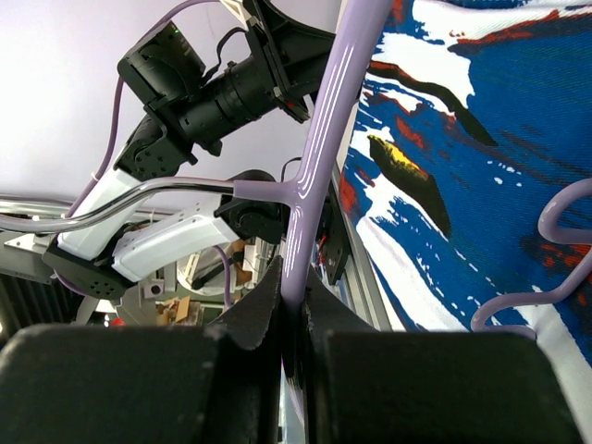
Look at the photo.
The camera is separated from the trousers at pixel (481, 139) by 174 mm.
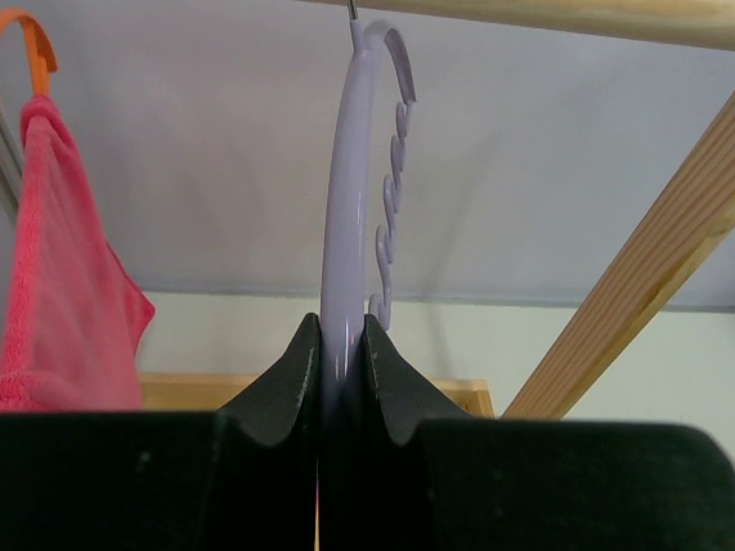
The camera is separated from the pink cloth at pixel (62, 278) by 316 mm.
